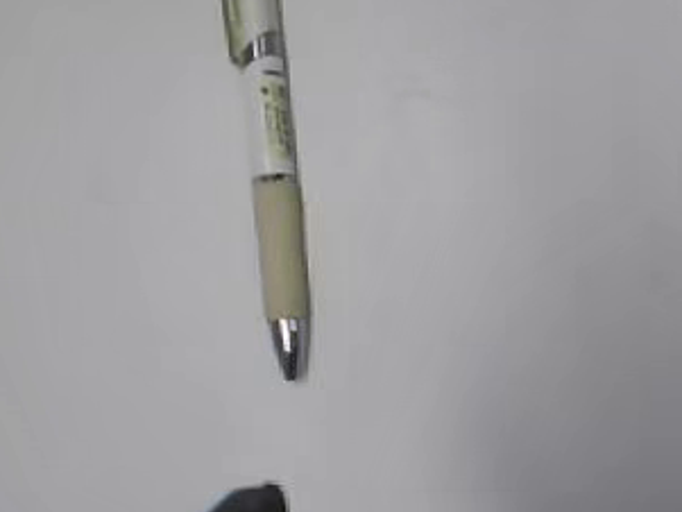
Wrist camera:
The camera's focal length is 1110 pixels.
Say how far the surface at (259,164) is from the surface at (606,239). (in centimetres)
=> 9.6 cm
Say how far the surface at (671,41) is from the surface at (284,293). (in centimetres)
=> 12.7 cm
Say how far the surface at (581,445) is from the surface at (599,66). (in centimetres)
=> 10.4 cm
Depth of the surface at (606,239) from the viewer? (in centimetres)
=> 29.7 cm
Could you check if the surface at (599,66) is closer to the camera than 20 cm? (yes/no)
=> No
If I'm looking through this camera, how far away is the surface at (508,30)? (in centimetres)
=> 30.8 cm
